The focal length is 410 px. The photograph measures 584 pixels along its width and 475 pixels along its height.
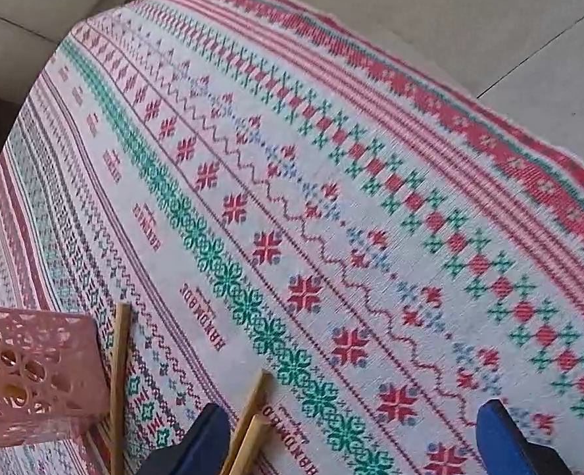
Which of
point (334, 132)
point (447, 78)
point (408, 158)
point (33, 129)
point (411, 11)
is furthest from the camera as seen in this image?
point (411, 11)

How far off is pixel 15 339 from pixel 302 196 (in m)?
0.18

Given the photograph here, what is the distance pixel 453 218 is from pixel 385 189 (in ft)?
0.10

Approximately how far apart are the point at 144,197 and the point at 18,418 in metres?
0.14

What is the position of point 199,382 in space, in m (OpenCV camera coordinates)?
(-0.047, 0.068, 0.185)

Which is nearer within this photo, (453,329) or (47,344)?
(453,329)

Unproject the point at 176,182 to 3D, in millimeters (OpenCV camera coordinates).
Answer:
(-65, -32, 220)

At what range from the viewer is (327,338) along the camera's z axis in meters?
0.15

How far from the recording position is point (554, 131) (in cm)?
34.6

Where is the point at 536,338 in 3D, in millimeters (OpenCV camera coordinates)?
(80, 31, 112)

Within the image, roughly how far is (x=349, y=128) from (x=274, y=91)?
0.05m

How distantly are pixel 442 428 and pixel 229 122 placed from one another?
0.574 ft

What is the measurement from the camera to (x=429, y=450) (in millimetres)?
123

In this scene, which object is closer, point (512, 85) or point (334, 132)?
point (334, 132)

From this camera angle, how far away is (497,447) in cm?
8.6

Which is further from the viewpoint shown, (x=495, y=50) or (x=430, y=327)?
(x=495, y=50)

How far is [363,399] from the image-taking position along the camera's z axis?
14.1cm

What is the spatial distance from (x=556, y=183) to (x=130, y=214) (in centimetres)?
22.7

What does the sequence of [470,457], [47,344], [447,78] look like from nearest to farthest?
1. [470,457]
2. [47,344]
3. [447,78]

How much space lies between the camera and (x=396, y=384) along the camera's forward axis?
13.5cm

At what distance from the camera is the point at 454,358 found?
0.13 metres

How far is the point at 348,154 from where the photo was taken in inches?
6.47

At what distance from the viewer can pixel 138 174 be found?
0.24m
